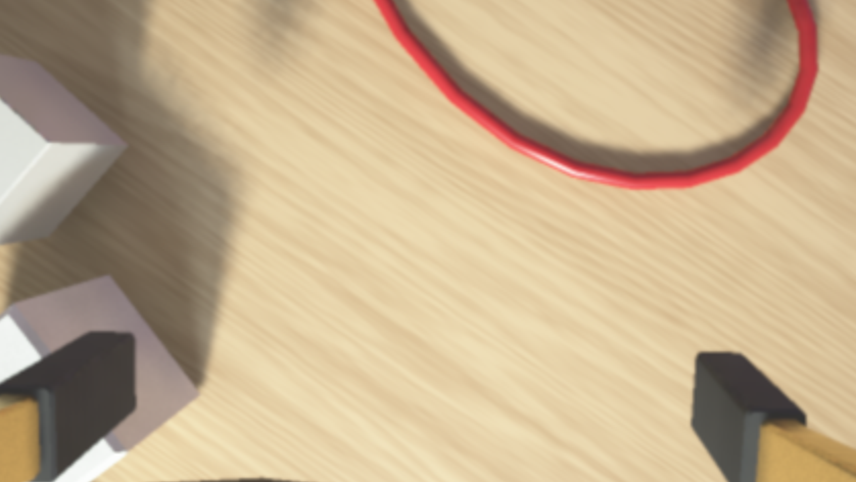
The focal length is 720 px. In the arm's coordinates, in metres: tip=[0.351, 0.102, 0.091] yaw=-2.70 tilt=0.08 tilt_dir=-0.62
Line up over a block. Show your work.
Block: pixel (19, 348)
Going straight down, the gripper lands at: (438, 322)
Offset right in the image ≈ -0.081 m
Offset up in the image ≈ 0.000 m
Image right, in the arm's axes = (cos(yaw), sin(yaw)) = (cos(-2.70), sin(-2.70)) = (-0.904, -0.427)
Image up, in the arm's axes = (-sin(yaw), cos(yaw)) = (0.427, -0.904)
Move = offset right × image right + offset up × image up = -0.081 × (-0.904, -0.427) + 0.000 × (0.427, -0.904) = (0.073, 0.035) m
Target = tip + move = (0.351, 0.102) + (0.073, 0.035) = (0.424, 0.137) m
Length of the move = √(0.073² + 0.035²) = 0.081 m
Lined up before moving (within 0.02 m)? 0.081 ≥ 0.02, so no
